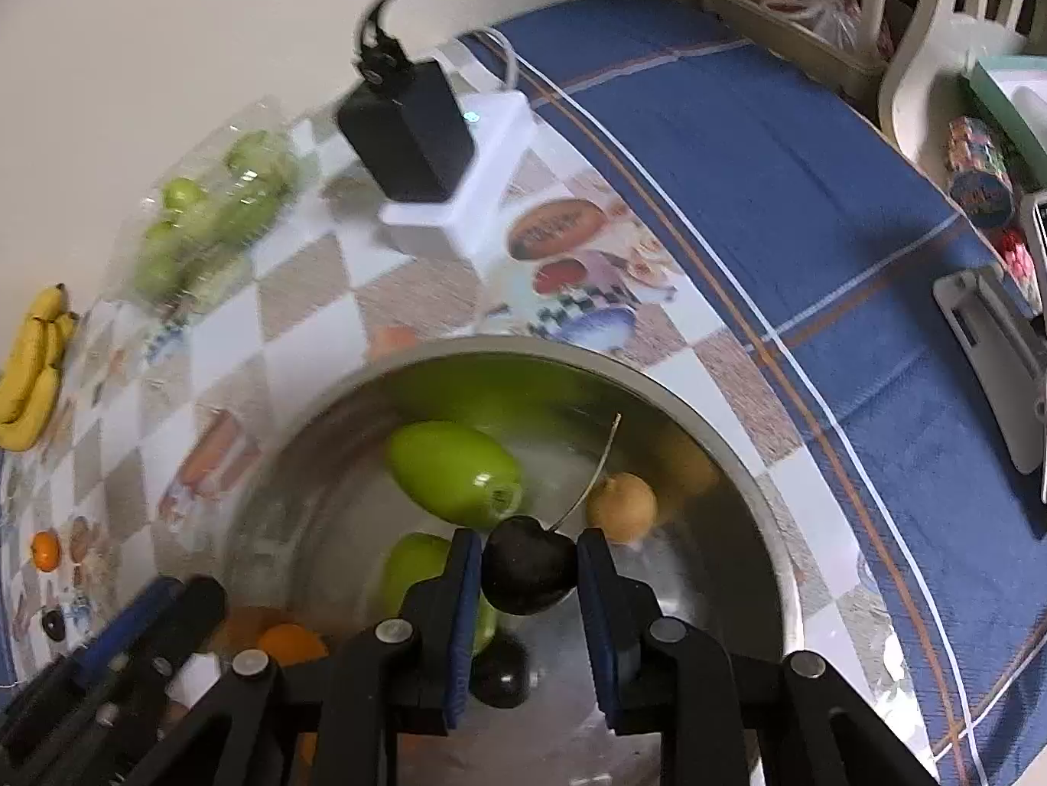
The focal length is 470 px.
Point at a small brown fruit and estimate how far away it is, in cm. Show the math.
Location: (622, 507)
Opposite edges: (596, 487), (651, 530)
Size in the image = sqrt((651 - 596)^2 + (530 - 487)^2) = 70 px
Physical size: about 2.5 cm
Distance from the camera = focal length * physical size / size in the image = 470 * 2.5 / 70 = 16.8 cm
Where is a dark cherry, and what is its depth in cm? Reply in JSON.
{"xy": [499, 670], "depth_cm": 14.9}
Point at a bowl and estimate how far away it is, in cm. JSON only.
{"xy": [729, 554], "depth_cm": 14.7}
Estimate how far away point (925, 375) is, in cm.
16.1
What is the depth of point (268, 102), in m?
0.275
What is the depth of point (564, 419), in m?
0.185
